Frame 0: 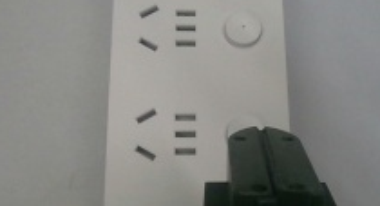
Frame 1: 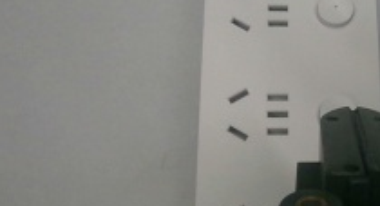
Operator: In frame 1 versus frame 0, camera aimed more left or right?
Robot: Left
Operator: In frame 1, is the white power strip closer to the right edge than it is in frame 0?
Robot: Yes
